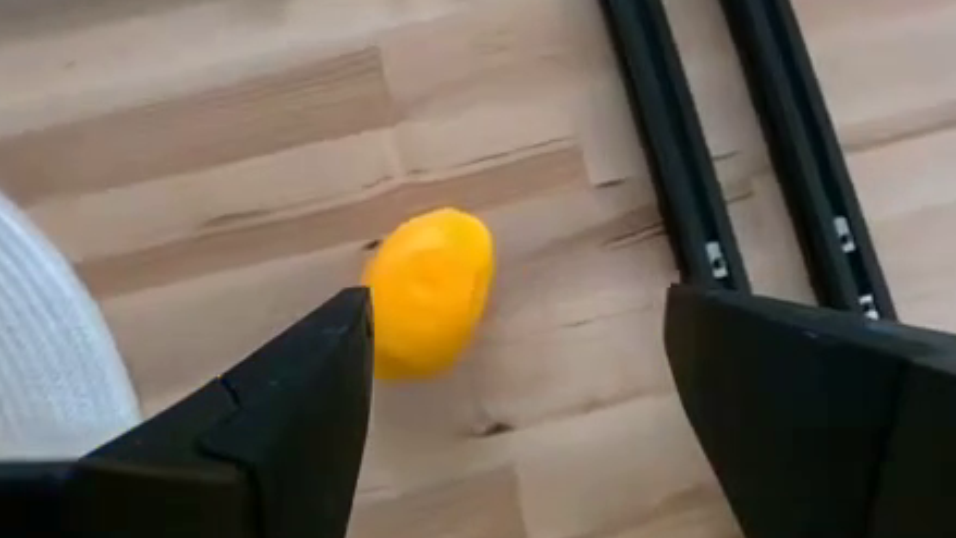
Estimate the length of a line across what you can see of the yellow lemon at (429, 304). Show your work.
Real size ~ 5.8 cm
Edge pixels: (429, 214), (429, 375)
Size in pixels = 375 - 214 = 161 px
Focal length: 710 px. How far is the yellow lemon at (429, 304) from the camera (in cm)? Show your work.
Distance from the camera = focal length * real size / size in pixels = 710 * 5.8 / 161 = 25.6 cm
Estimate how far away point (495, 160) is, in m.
0.307
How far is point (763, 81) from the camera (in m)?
0.315
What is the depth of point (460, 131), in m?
0.308
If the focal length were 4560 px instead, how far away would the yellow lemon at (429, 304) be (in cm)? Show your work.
Distance from the camera = focal length * real size / size in pixels = 4560 * 5.8 / 161 = 164.3 cm
